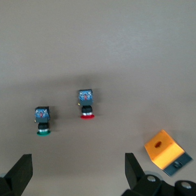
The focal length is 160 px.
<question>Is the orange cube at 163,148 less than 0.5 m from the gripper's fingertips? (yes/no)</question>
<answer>Yes</answer>
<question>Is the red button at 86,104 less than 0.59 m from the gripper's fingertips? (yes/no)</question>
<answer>Yes</answer>
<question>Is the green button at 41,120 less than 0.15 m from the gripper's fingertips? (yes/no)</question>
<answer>No</answer>
